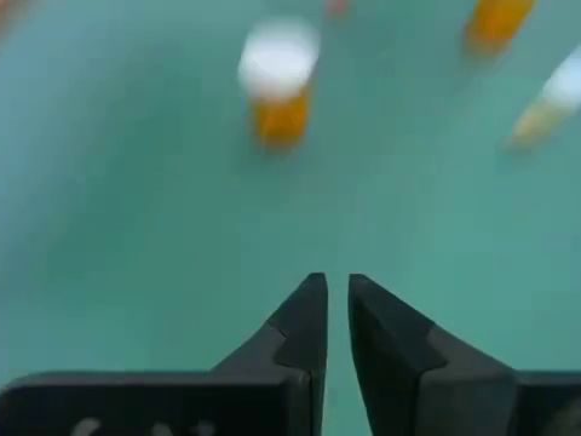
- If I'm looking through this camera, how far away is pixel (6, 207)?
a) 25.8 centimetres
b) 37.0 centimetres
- a)
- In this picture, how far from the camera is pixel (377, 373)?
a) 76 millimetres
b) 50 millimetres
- a)
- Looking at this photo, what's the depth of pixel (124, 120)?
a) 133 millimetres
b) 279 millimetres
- b)
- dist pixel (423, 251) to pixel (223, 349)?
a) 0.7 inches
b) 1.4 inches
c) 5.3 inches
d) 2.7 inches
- c)
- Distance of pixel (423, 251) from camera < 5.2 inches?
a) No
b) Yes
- a)
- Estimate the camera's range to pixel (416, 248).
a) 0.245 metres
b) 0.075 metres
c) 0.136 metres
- a)
